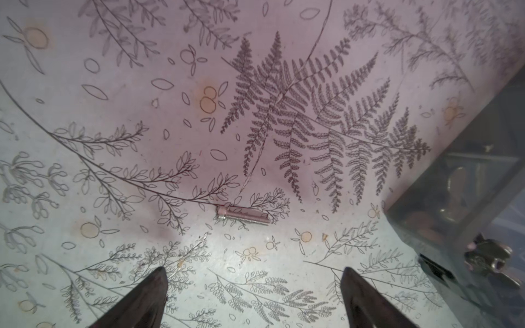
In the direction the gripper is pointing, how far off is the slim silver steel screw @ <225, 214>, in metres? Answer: 0.025 m along the approach axis.
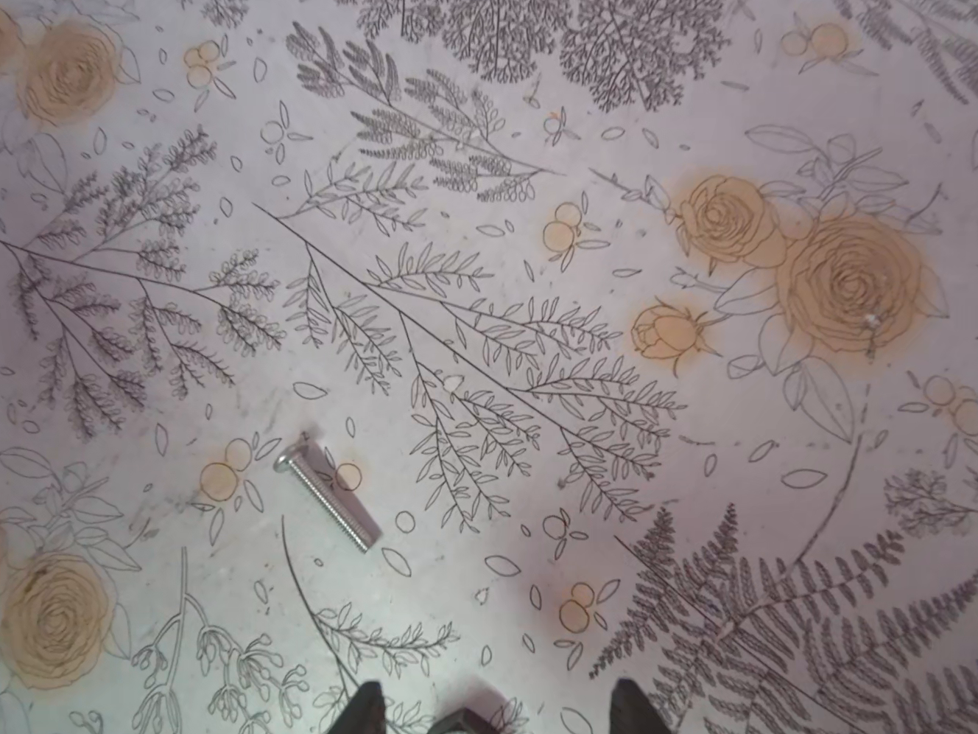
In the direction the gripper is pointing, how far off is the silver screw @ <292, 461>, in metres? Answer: 0.067 m along the approach axis.
